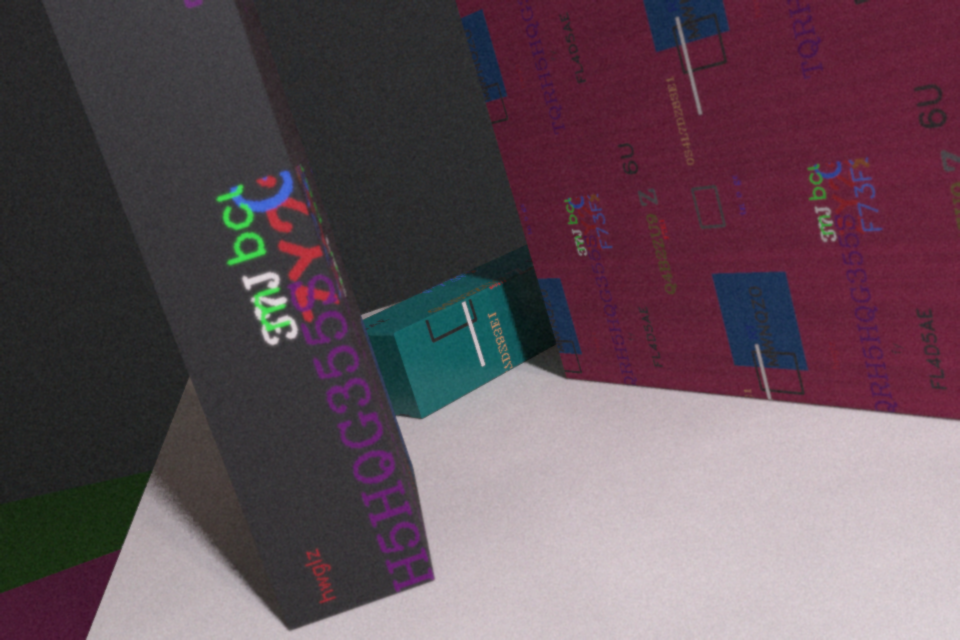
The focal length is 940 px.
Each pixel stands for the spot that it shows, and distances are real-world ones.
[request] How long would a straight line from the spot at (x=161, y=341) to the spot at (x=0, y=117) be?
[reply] 106.3 centimetres
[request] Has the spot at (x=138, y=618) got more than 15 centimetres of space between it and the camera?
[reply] Yes
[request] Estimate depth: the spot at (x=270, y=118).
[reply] 21.5 centimetres
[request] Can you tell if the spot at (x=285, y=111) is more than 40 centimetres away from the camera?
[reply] No
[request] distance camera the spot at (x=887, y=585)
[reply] 18.6 centimetres
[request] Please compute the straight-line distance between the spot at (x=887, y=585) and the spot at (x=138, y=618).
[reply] 20.4 centimetres
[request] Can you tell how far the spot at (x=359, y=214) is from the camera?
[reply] 351.0 centimetres
